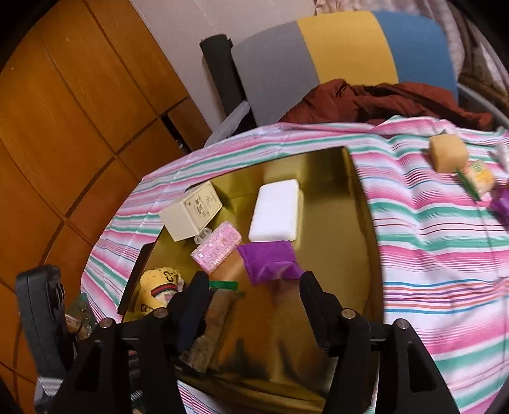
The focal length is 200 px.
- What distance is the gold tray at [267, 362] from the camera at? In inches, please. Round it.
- Roughly 6 in from the viewpoint.
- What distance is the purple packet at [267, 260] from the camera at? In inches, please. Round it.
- Roughly 7 in from the viewpoint.
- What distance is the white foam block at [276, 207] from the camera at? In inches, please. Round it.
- Roughly 10 in from the viewpoint.
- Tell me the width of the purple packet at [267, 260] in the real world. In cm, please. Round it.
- That'd be about 5 cm.
